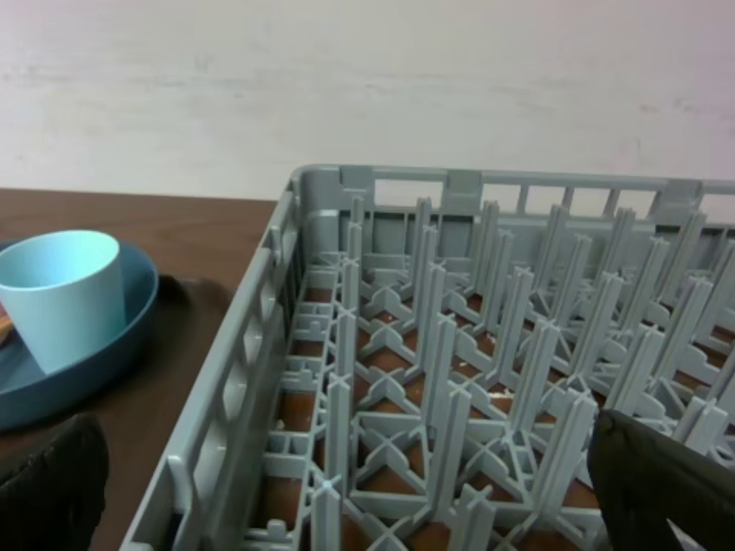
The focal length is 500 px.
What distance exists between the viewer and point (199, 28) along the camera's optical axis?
1.698ft

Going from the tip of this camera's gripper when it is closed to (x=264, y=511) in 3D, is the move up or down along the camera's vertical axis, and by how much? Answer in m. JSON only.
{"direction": "down", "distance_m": 0.090}

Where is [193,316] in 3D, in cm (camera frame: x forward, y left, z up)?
(40.3, 14.4, -3.4)

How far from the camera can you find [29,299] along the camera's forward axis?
0.881 ft

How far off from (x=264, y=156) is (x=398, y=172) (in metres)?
0.22

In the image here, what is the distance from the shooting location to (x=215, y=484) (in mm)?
199

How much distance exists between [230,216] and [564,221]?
354 millimetres

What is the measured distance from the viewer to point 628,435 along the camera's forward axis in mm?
86

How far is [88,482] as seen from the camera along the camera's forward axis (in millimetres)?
86

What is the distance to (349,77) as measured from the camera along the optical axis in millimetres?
536

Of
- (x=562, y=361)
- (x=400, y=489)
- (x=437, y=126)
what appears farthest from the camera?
(x=437, y=126)

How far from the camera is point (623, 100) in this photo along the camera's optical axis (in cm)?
53.6

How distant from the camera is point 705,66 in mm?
518

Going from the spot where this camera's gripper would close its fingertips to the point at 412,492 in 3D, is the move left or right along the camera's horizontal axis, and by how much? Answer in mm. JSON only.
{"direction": "right", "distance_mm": 30}

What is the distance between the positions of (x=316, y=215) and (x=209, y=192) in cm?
23.1

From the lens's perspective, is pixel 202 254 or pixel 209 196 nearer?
pixel 202 254

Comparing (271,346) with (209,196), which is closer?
(271,346)

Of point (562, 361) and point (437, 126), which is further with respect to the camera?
point (437, 126)

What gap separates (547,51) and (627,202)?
0.571 feet

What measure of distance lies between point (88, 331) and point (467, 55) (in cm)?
44.3

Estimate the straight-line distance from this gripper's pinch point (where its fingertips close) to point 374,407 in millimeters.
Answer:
227

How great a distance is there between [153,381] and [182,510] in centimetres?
18.5

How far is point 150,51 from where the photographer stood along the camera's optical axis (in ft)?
1.74

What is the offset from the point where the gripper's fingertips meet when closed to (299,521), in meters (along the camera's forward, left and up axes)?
(0.146, 0.027, -0.085)

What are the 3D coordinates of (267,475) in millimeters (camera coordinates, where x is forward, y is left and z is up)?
(272, 56, -111)

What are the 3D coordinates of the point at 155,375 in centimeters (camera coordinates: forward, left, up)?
(34.1, 15.0, -7.1)

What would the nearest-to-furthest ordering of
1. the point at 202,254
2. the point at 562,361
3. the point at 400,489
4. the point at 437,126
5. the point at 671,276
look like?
the point at 400,489, the point at 562,361, the point at 671,276, the point at 202,254, the point at 437,126
